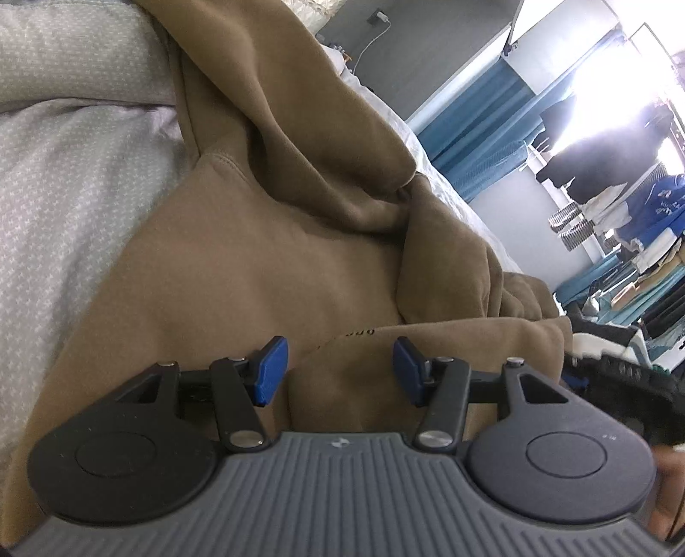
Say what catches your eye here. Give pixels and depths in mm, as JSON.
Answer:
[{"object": "large brown hooded sweatshirt", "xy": [257, 266], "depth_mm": 185}]

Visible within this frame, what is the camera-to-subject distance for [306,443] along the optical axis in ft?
0.20

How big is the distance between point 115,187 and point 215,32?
0.13 meters

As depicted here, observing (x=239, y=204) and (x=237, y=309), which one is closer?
(x=237, y=309)

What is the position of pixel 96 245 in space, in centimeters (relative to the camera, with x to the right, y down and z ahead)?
(-12.6, -1.3, 12.6)

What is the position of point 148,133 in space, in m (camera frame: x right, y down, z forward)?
(-0.155, -0.110, 0.201)

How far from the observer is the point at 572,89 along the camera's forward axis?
141.7 cm

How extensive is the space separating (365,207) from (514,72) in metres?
2.12

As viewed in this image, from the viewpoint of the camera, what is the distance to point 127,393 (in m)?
0.07

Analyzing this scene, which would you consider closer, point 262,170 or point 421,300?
point 262,170

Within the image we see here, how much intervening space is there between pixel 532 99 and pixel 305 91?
2.13 metres

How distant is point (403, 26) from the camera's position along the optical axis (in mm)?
1136

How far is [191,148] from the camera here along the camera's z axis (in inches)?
7.58

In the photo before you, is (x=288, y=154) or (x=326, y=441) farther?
(x=288, y=154)

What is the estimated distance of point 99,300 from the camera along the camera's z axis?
0.09m

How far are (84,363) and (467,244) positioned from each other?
0.970 ft

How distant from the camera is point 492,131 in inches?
72.34

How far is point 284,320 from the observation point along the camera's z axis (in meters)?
0.18
